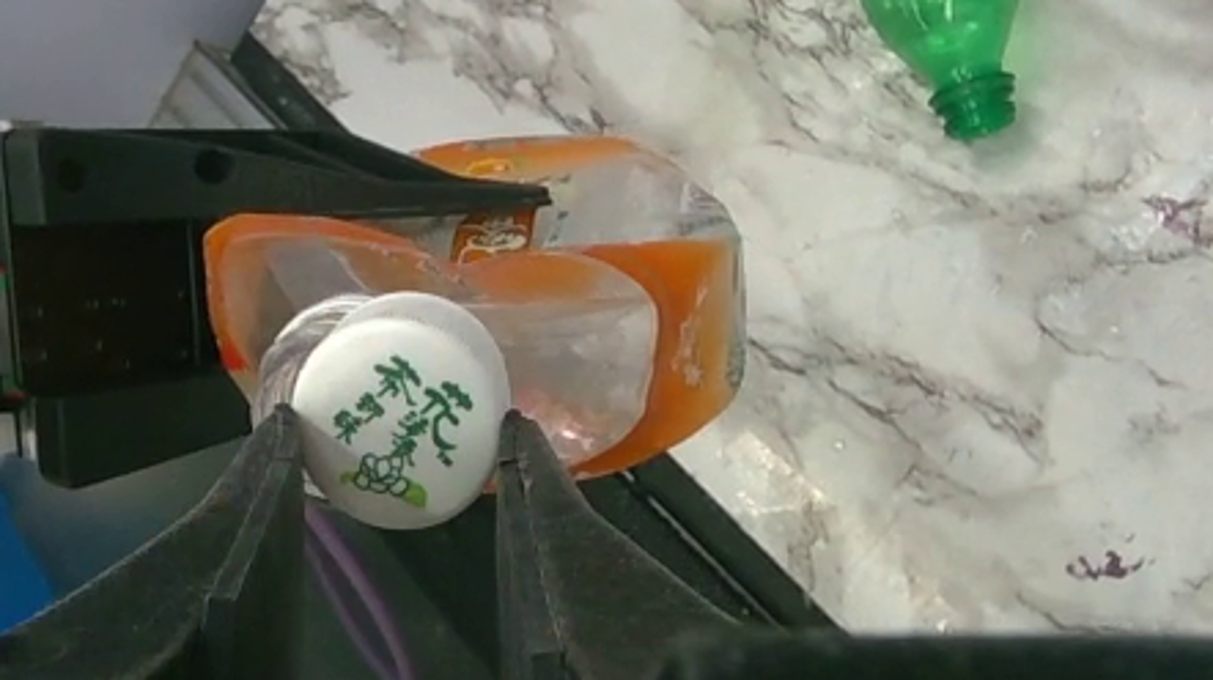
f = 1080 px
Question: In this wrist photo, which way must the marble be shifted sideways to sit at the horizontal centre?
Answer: Left

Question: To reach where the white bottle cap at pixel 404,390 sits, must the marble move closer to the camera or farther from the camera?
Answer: Closer

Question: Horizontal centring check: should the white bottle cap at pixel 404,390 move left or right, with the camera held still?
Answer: Right

